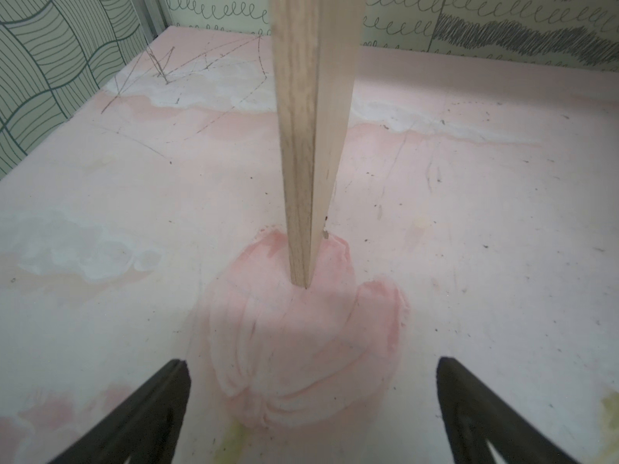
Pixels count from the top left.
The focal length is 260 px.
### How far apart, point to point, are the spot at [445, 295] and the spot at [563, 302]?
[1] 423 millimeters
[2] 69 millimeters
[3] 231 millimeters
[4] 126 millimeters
[2] 69 millimeters

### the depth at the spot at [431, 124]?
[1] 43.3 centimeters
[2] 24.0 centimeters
[2] 24.0 centimeters

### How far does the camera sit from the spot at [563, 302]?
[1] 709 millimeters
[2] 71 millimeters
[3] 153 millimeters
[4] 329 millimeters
[3] 153 millimeters

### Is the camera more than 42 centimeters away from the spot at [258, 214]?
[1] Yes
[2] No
[2] No

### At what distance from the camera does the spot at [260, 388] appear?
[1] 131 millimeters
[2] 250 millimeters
[1] 131 millimeters

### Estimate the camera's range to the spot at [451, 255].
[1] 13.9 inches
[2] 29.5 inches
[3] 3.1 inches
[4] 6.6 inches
[4] 6.6 inches

